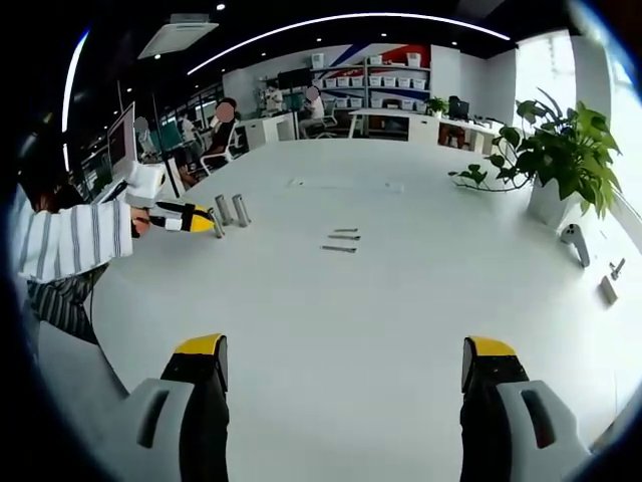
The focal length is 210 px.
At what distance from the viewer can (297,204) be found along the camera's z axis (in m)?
0.453

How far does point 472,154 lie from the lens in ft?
2.596

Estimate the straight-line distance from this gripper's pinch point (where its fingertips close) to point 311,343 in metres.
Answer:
0.103

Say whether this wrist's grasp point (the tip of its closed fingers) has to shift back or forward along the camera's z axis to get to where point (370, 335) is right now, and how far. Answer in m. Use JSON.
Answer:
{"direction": "forward", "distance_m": 0.091}

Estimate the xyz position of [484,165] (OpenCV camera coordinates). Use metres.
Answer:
(0.611, -0.332, 0.667)

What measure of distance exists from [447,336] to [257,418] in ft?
0.721

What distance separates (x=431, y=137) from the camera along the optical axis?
222.4 cm

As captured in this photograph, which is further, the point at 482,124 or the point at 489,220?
the point at 482,124

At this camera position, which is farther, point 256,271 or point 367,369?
point 256,271

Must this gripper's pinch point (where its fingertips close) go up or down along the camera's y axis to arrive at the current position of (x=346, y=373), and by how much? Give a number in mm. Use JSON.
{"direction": "down", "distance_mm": 64}

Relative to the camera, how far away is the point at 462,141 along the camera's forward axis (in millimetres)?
2961

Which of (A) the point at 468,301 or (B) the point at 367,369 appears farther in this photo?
(A) the point at 468,301

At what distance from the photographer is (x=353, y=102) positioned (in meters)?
4.117

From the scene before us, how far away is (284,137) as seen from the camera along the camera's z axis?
3.551 m

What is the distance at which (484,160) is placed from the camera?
0.723m

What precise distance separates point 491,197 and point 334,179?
434 mm

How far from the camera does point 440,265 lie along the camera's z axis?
28.7 centimetres

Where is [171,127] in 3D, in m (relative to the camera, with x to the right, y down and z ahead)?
(-1.425, -1.044, 1.224)

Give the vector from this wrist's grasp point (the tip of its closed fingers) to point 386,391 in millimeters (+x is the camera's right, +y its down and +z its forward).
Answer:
(46, 77, 41)

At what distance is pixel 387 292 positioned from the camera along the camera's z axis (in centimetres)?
26.0

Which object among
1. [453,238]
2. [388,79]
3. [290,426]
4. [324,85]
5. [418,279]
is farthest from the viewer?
[324,85]

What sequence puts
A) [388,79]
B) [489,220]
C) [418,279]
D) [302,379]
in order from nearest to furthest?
[302,379] → [418,279] → [489,220] → [388,79]

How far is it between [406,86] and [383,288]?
501.8 cm

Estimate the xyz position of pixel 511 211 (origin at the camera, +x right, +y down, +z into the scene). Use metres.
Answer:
(0.444, -0.088, 0.394)

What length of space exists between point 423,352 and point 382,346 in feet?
0.151

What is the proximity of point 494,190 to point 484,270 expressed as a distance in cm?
36.4

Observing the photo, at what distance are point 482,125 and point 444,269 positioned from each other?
3.468 meters
